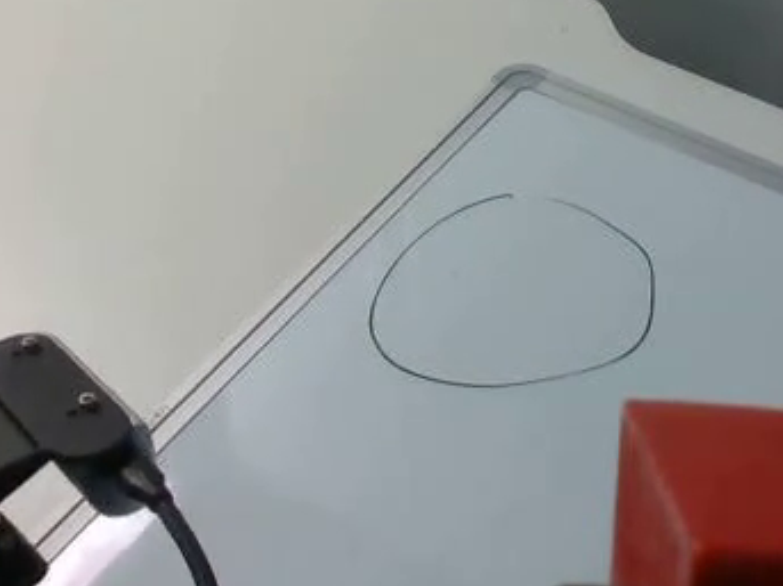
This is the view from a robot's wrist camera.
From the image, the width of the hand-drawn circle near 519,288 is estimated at 0.131m.
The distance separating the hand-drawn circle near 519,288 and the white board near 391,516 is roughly 0.139m.
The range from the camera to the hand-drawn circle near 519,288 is 0.661m.
